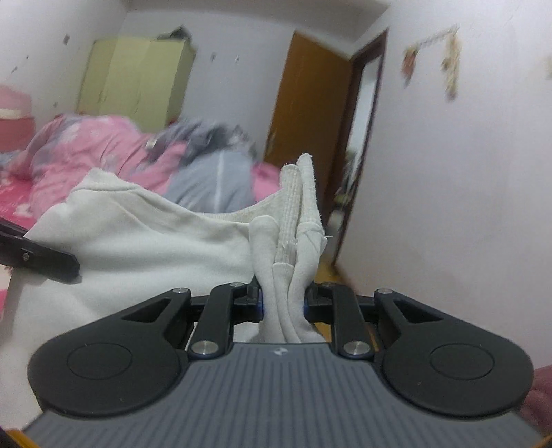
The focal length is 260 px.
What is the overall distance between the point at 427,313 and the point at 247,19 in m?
2.900

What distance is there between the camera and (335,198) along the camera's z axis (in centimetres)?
237.4

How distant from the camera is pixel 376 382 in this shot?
42mm

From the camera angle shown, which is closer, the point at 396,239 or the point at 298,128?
the point at 396,239

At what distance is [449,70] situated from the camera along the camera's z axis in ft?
2.888

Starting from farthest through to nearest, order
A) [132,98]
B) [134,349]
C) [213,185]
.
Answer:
[132,98]
[213,185]
[134,349]

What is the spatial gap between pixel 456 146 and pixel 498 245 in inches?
17.95

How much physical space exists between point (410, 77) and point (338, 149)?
1.275 metres

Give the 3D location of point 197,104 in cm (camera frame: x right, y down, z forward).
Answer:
(-82.3, -107.1, 230.7)

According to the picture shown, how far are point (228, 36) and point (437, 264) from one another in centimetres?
265.3

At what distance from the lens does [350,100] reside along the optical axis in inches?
93.56

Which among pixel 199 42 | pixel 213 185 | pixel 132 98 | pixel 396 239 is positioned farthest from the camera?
pixel 199 42

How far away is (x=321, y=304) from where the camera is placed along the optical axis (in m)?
0.094

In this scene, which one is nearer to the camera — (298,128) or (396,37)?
(396,37)

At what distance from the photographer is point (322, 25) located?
2.133 meters

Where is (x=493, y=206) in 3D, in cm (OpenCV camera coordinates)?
(70.7, -2.1, 64.0)

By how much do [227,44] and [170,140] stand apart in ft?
6.820

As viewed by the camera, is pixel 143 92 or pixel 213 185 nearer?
pixel 213 185

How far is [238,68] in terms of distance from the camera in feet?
7.392

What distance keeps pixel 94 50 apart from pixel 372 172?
2.755m

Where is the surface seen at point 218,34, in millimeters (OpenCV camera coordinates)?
(-639, -1832, 2140)

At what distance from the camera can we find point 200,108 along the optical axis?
2317mm

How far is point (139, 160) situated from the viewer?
78.6 cm
